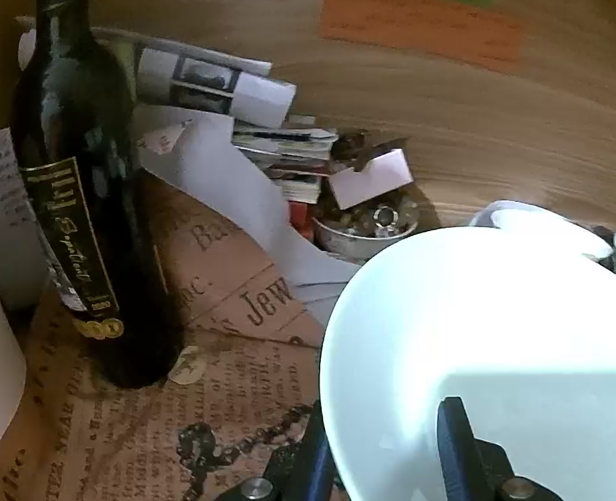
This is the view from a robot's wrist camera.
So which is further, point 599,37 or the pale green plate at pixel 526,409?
Point 599,37 is more distant.
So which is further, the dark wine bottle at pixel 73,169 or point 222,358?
Point 222,358 is more distant.
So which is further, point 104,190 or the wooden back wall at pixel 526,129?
The wooden back wall at pixel 526,129 is more distant.
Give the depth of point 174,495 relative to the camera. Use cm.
Approximately 18.3 cm.
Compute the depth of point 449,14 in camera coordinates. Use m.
Depth: 0.340 m.
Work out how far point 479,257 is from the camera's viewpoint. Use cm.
I'd estimate 16.5 cm.
